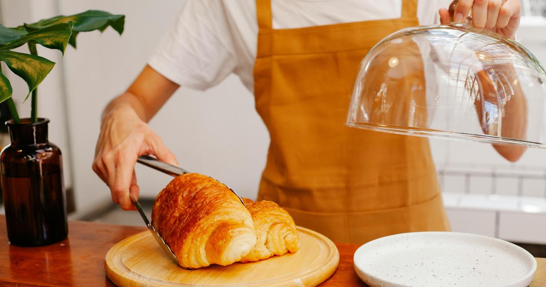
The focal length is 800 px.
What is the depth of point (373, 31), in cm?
128.9
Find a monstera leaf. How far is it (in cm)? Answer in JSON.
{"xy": [83, 23], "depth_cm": 113.7}
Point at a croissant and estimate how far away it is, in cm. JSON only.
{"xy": [203, 221], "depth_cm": 95.2}
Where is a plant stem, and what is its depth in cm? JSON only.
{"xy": [35, 90], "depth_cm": 107.7}
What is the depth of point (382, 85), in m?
0.965
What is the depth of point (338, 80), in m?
1.306
